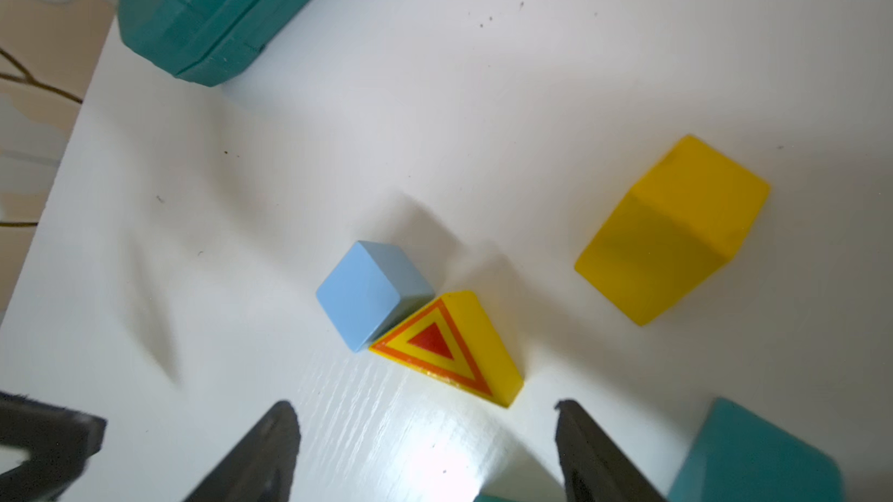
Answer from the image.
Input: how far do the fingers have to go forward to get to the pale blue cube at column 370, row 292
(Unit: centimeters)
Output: The forward distance from the fingertips along the gripper's axis to the pale blue cube at column 370, row 292 is 4.9 centimeters.
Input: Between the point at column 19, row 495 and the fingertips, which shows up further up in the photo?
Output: The fingertips are further up in the photo.
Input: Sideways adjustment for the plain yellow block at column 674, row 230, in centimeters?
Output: The lateral move that lines the hand up with the plain yellow block at column 674, row 230 is 6.9 centimeters to the right.
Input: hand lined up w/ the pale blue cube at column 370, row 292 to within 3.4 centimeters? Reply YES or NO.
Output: YES
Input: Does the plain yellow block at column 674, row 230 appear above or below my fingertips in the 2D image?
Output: In the 2D image, the plain yellow block at column 674, row 230 is above the fingertips.
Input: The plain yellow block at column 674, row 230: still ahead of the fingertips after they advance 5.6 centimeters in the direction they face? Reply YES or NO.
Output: NO
